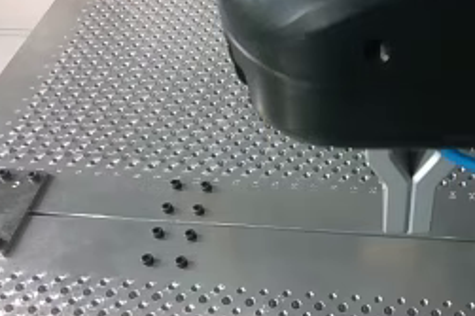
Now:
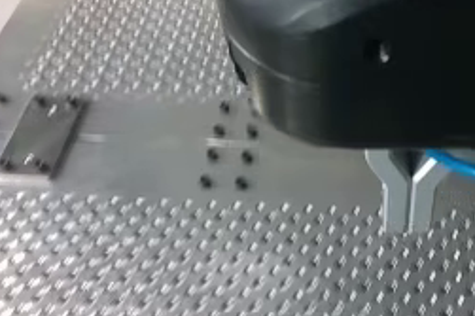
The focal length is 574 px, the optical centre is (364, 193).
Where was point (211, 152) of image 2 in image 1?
[157, 230]
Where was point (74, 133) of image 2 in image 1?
[33, 208]
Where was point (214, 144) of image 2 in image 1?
[161, 222]
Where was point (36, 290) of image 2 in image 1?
out of view
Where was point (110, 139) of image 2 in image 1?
[66, 214]
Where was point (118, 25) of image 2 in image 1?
[88, 98]
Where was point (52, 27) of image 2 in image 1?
[26, 100]
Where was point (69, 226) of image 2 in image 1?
[16, 302]
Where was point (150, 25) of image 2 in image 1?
[118, 99]
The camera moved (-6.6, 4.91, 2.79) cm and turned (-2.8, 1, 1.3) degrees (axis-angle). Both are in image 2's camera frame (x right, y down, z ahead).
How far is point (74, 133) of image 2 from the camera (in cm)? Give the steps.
In image 1: (33, 208)
Lens distortion: small
Corrected for the turn = (33, 208) rotated by (2.8, -1, -1.3) degrees = (20, 188)
Parallax in y = 188 - 133 = 55 px
Pixels from centre = 188 - 193 = -5 px
Depth = (focal length · move down - pixels from centre · move ahead) / parallax = (574 · 4.91 - (-5) · 2.79) / 55 = (2818.34 - (-13.95)) / 55 = 2832.29 / 55 = 51.5 cm
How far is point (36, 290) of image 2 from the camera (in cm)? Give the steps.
In image 1: out of view, so can't triangulate
Estimated depth ≈ 42.7 cm
